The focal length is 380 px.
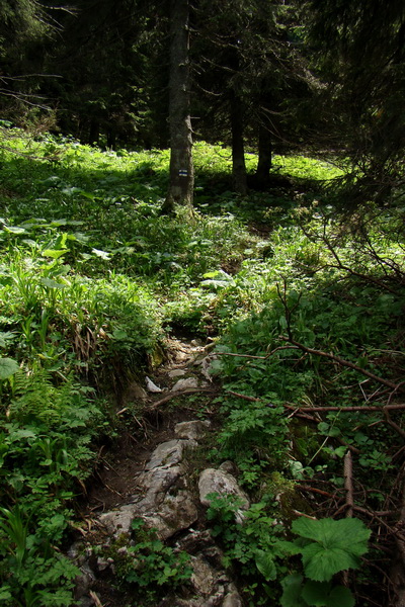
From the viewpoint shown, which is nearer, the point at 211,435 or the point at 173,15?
the point at 211,435

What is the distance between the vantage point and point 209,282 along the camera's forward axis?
18.4 feet

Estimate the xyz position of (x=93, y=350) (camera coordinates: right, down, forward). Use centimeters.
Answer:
(-101, 44, 358)

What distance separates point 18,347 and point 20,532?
1.56m

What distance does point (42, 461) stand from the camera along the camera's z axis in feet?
7.85

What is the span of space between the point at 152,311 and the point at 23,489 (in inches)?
96.1

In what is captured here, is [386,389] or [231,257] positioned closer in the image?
[386,389]

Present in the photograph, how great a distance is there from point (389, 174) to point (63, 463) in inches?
170

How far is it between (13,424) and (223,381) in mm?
1886

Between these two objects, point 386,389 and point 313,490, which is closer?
point 313,490

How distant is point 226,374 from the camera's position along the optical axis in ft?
12.0

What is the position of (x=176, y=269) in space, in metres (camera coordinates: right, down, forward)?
(-0.41, -0.54, 6.17)

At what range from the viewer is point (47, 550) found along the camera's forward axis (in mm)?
2049

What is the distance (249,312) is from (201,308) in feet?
2.13

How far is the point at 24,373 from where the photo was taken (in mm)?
3008

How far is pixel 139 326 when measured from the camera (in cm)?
407

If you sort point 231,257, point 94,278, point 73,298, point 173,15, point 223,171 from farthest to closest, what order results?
1. point 223,171
2. point 173,15
3. point 231,257
4. point 94,278
5. point 73,298

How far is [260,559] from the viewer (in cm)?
210

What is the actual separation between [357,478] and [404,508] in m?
0.50

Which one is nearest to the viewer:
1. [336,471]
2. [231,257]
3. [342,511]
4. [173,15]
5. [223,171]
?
[342,511]

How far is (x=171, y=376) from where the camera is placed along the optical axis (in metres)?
4.09

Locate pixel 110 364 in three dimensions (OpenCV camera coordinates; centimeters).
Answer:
(-86, 58, 363)

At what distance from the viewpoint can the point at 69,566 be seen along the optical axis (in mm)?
1984
